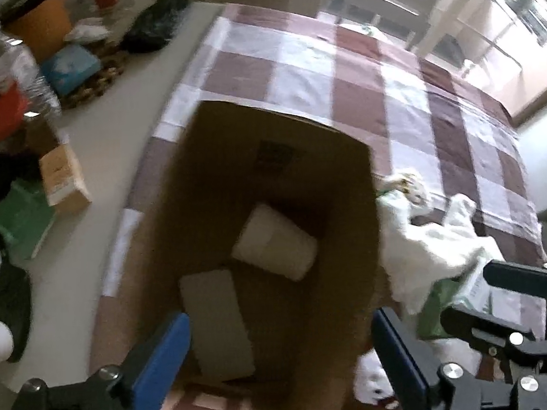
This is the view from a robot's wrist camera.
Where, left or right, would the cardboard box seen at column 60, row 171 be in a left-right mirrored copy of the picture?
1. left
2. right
2. right
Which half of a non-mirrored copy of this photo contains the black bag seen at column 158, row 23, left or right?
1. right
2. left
2. left
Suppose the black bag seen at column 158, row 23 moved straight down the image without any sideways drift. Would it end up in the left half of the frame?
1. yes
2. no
1. yes
